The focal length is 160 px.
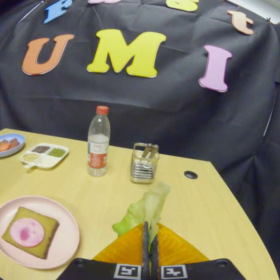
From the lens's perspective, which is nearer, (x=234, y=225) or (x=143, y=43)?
(x=234, y=225)

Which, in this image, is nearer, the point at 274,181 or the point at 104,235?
the point at 104,235

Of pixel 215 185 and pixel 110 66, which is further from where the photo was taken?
pixel 110 66

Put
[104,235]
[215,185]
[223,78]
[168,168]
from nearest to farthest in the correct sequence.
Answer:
[104,235]
[215,185]
[168,168]
[223,78]

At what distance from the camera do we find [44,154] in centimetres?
49.6

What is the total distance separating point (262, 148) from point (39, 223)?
105.4 centimetres

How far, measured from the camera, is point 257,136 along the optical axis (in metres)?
0.729

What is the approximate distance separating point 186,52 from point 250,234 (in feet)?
2.973

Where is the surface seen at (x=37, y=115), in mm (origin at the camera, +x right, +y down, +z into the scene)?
(-592, -175, 735)

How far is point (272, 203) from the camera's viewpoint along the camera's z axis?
519 mm

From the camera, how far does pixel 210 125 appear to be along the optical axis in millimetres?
793

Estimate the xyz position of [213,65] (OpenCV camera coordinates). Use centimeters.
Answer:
(36.1, -46.5, 65.8)

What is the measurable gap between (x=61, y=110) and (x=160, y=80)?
21.18 inches

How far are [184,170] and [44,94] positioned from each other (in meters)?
0.838

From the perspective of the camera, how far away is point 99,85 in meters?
0.725

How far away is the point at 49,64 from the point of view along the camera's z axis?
0.646 m

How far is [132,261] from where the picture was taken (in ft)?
0.219

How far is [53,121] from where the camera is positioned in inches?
29.94

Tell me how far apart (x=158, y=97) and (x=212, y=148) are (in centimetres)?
44.7

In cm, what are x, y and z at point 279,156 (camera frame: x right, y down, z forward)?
(72.5, 7.4, 56.2)

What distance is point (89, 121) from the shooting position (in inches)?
30.85

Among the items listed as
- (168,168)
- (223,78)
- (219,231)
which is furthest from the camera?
(223,78)

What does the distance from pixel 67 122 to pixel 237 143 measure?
966 millimetres
